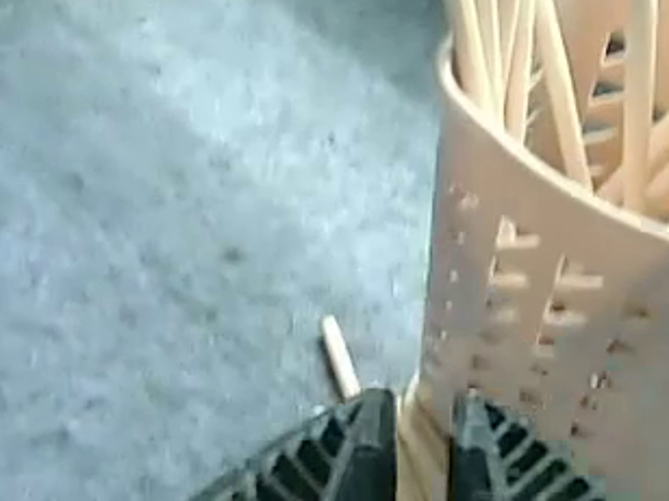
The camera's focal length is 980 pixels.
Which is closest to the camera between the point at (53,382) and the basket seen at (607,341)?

the basket seen at (607,341)

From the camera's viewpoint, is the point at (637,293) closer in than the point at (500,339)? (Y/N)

Y

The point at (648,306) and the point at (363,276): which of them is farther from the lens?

the point at (363,276)

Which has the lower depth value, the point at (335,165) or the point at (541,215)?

the point at (541,215)

